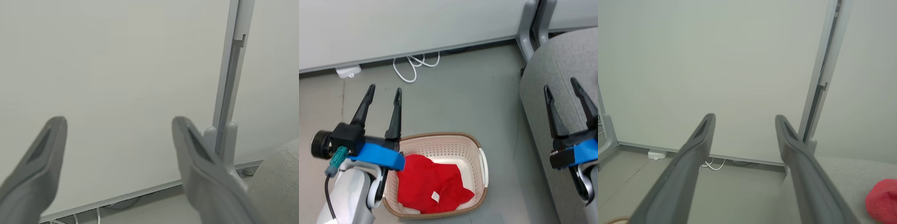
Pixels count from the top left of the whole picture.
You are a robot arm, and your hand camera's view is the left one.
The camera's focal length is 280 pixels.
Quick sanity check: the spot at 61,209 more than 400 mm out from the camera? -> Yes.
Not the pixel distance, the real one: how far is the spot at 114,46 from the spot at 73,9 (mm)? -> Around 117 mm.
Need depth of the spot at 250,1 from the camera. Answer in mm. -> Around 716 mm.
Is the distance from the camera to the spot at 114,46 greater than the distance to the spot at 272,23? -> No.
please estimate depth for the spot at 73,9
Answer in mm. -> Around 535 mm.
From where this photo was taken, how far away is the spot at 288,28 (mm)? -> Around 810 mm.
